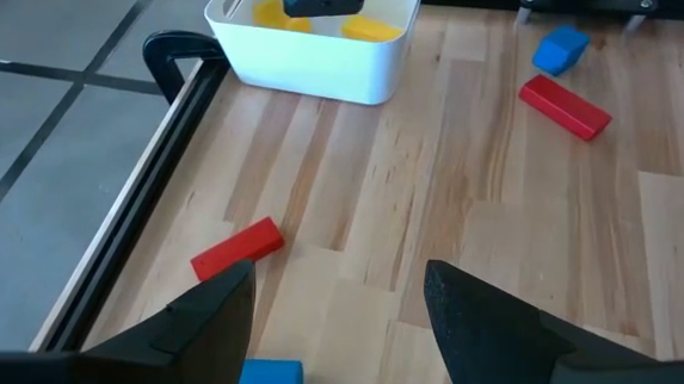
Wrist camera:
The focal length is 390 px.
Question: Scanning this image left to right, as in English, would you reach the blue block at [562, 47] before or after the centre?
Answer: after

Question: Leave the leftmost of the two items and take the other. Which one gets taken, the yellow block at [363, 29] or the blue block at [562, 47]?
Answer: the blue block

